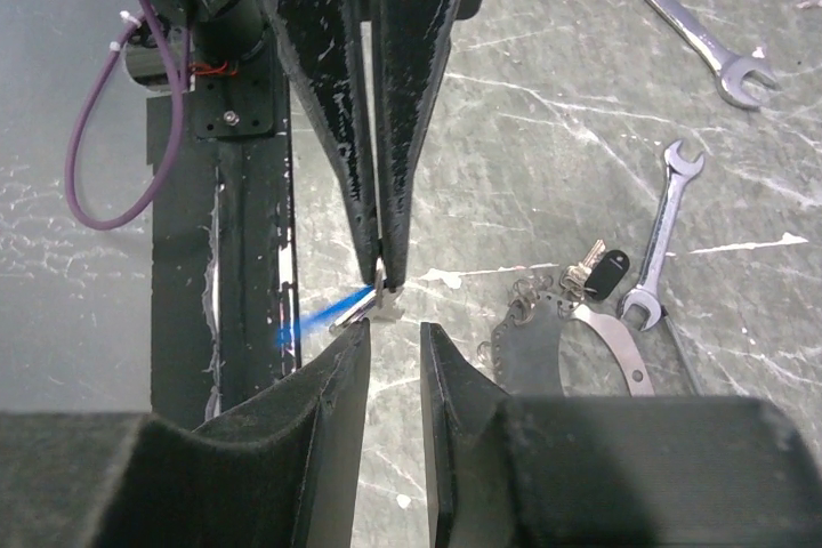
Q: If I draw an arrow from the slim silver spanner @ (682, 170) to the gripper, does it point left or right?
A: left
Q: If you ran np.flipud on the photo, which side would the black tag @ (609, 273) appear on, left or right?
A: right
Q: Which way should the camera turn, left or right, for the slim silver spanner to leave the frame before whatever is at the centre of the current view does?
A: left
